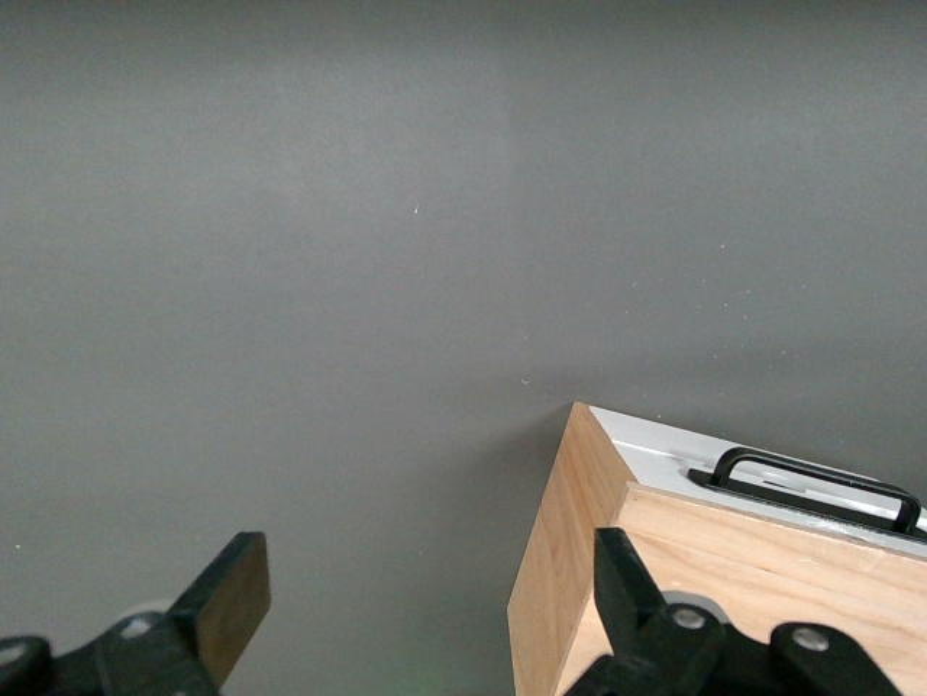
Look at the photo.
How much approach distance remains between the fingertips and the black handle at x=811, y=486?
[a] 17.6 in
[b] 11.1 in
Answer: b
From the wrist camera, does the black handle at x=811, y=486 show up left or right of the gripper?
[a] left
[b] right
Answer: b
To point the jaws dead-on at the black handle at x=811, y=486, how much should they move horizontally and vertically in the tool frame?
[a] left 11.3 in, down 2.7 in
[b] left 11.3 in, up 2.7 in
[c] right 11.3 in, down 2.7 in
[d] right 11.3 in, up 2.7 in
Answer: c
